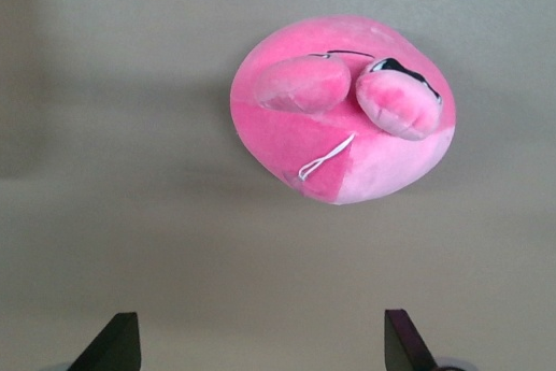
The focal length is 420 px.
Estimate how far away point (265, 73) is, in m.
0.247
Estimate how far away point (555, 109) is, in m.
0.398
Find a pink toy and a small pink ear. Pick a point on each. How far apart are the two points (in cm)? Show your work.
Pink toy: at (343, 131), depth ≈ 27.5 cm
Small pink ear: at (310, 84), depth ≈ 22.8 cm
Gap across the image ≈ 3.3 cm
Depth gap = 27.5 - 22.8 = 4.7 cm
Distance = √(gap across the image² + depth gap²) = √(3.3² + 4.7²) = 5.7 cm
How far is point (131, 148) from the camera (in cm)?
44.9
